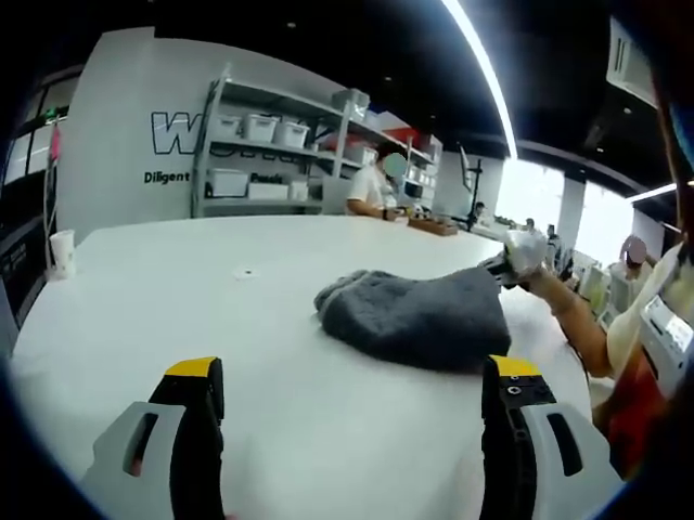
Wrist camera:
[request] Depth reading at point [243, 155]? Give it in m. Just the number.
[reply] 2.24
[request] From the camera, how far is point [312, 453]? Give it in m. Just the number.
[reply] 0.12
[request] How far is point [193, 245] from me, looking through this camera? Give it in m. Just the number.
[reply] 0.48
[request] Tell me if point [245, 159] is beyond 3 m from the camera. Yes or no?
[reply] no
